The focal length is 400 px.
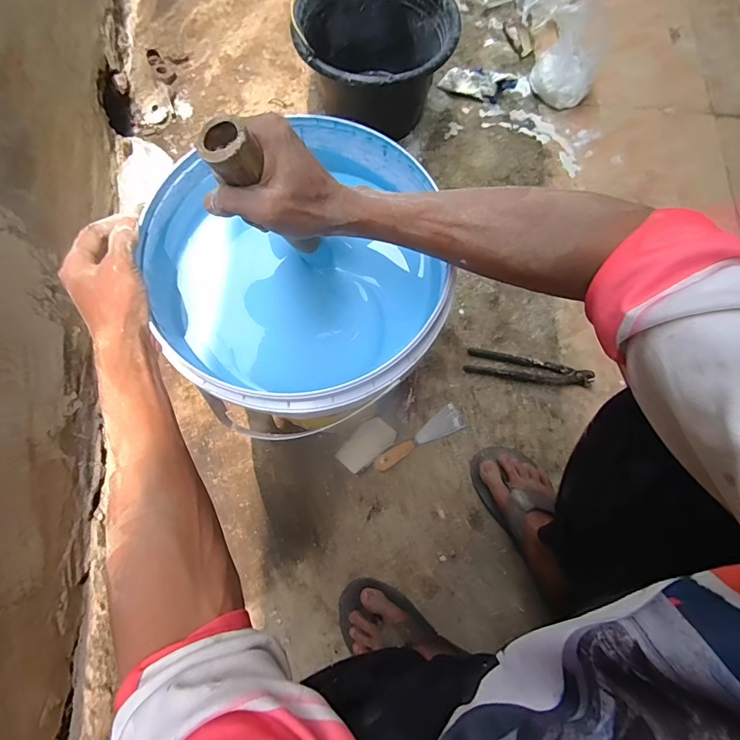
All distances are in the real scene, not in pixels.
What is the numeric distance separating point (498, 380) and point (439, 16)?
0.702 m

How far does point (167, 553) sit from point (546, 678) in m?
0.274

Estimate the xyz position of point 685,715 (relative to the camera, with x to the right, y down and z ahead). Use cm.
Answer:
(15.2, 16.6, 19.3)

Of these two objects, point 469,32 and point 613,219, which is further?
point 469,32

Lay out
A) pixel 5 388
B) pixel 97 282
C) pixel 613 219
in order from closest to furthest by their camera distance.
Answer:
pixel 613 219
pixel 97 282
pixel 5 388

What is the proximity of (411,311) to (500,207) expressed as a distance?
0.616 feet

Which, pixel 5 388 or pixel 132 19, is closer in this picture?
pixel 5 388

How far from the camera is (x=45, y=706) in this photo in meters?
0.516

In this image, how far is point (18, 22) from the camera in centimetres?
60.8

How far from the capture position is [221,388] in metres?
0.355

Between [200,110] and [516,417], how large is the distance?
93.9 centimetres

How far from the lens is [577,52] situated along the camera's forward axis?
0.872 meters

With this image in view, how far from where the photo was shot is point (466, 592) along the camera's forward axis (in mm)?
628

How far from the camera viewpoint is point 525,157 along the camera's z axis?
0.857 m

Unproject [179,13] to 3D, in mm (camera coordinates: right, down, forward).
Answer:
(-460, -863, 966)

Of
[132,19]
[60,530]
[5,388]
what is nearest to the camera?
[5,388]

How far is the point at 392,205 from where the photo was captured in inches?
12.51

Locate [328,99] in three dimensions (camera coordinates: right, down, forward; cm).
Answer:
(-8.6, -55.9, 82.5)

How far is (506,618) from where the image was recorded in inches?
24.11

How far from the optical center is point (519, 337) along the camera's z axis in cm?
75.2

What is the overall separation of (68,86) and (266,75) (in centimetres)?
40.1

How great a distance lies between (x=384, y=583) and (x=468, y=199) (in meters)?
0.570

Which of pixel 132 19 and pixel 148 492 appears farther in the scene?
pixel 132 19
